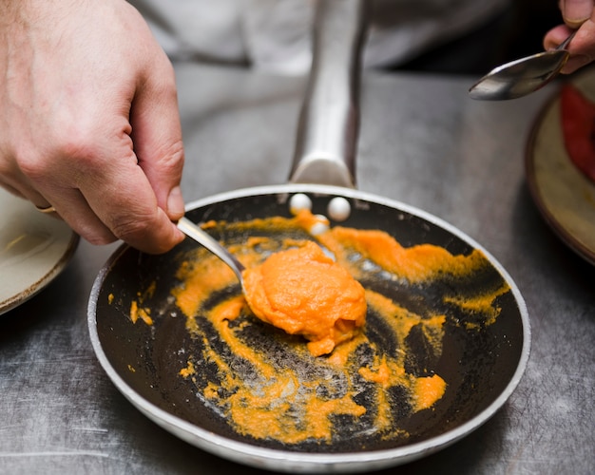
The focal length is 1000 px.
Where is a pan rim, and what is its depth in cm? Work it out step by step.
Position in the image: (308, 457)
Edges: (110, 377), (528, 358)
Apparent size = √((528 − 110)² + (377 − 358)²) = 418 px
Actual size ≈ 17.1 cm
Distance from the camera = focal length × actual size / apparent size = 1000 × 17.1 / 418 = 40.9 cm
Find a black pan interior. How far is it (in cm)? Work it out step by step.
Position in the image: (172, 338)
Edges: (96, 315), (522, 346)
Apparent size = √((522 − 96)² + (346 − 315)²) = 427 px
Actual size ≈ 20.9 cm
Distance from the camera = focal length × actual size / apparent size = 1000 × 20.9 / 427 = 48.9 cm
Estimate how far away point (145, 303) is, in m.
0.516
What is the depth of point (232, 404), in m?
0.469
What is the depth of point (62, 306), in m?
0.529
